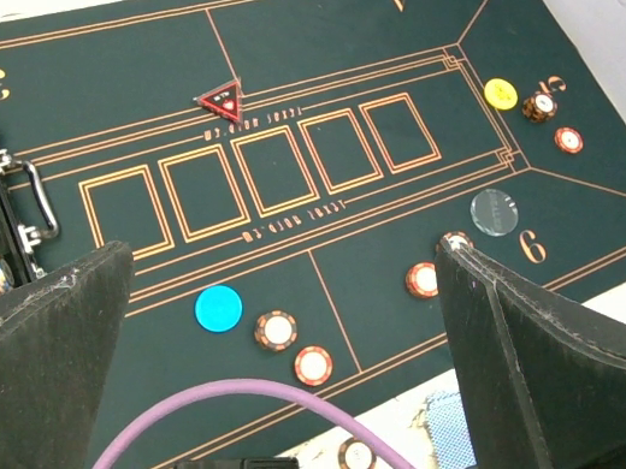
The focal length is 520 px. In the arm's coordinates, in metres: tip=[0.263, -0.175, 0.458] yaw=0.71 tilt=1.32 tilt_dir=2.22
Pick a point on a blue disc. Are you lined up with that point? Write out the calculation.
Blue disc: at (219, 306)
Going straight down, the gripper lands at: (213, 384)
Gap right in the picture: about 0.002 m
Gap up in the picture: about 0.080 m
Picture right, in the arm's axes = (cos(yaw), sin(yaw)) = (cos(0.71), sin(0.71)) = (0.758, 0.652)
Picture up, in the arm's axes = (-sin(yaw), cos(yaw)) = (-0.652, 0.758)
Move = gap right * picture right + gap up * picture up = 0.002 * (0.758, 0.652) + 0.080 * (-0.652, 0.758) = (-0.051, 0.062) m
Goal = tip + move = (0.263, -0.175) + (-0.051, 0.062) = (0.212, -0.113) m
Length of the move = sqrt((-0.051)^2 + 0.062^2) = 0.080 m
Lined up (within 0.02 m)? 0.080 >= 0.02, so no
